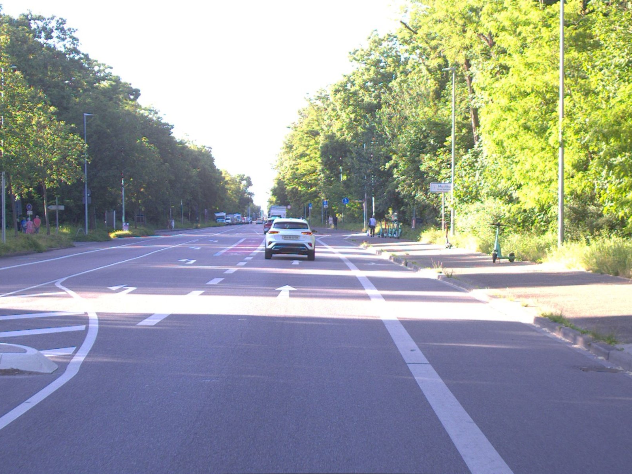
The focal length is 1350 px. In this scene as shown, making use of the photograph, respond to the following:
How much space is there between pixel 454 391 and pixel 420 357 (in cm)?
296

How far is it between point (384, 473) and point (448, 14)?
179 ft

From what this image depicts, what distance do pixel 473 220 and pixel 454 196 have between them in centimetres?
1132

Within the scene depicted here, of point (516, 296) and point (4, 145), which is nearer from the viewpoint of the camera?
point (516, 296)

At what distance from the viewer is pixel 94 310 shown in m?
21.3

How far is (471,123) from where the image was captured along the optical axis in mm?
78112

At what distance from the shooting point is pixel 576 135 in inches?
1555

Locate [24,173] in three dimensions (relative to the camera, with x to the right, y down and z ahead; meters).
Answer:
(-14.30, -3.10, 66.47)

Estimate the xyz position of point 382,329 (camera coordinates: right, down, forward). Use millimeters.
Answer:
(914, 1260, 18563)

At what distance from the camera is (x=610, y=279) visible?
28439 mm

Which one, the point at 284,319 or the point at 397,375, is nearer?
the point at 397,375

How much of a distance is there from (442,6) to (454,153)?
8926mm

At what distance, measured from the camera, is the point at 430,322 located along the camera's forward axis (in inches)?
784

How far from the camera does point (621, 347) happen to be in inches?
609

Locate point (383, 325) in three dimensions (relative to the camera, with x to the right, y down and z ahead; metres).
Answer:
(0.96, 1.25, 19.27)

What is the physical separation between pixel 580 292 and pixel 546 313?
450 centimetres

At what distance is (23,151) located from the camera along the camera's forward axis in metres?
59.5

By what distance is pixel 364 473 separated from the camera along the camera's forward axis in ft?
26.9

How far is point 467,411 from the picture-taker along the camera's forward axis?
10.9 m

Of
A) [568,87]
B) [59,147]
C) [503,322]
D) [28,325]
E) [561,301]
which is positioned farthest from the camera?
[59,147]

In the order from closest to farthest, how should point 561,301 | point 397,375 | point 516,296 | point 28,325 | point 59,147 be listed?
point 397,375 < point 28,325 < point 561,301 < point 516,296 < point 59,147

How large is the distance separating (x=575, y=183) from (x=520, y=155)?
10.2m

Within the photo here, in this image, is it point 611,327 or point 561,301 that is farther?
point 561,301
